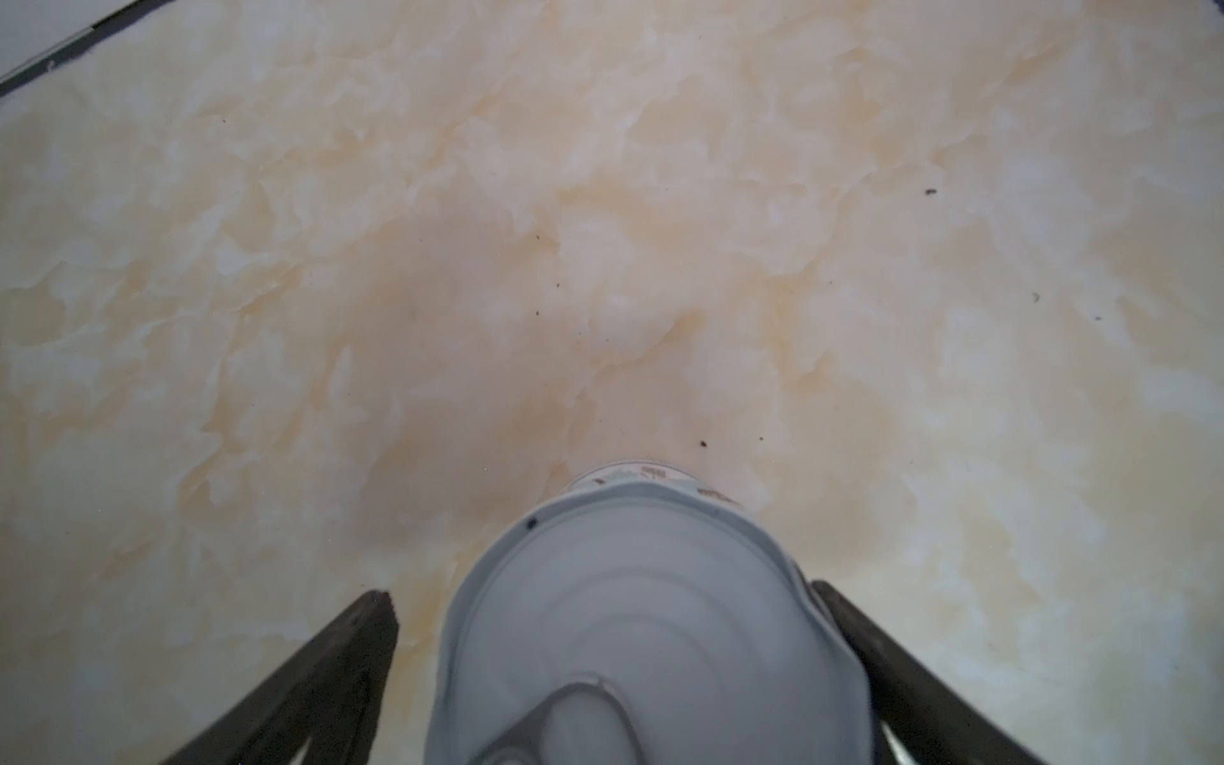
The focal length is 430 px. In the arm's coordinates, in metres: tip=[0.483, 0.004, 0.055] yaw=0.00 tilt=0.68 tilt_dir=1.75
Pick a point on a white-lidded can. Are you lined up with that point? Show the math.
White-lidded can: at (649, 637)
Spot straight below the gripper: (589, 607)
Error right in the image ≈ 0.013 m
Error up in the image ≈ 0.002 m
Image right, in the arm's axes = (cos(yaw), sin(yaw)) = (cos(0.00), sin(0.00)) = (1.000, 0.000)
Image up, in the arm's axes = (-sin(yaw), cos(yaw)) = (0.000, 1.000)
Move = error right × image right + error up × image up = 0.013 × (1.000, 0.000) + 0.002 × (0.000, 1.000) = (0.013, 0.002) m
New position = tip + move = (0.483, 0.004) + (0.013, 0.002) = (0.496, 0.006) m
Length of the move = √(0.013² + 0.002²) = 0.013 m
Lined up (within 0.02 m)? 0.013 < 0.02, so yes
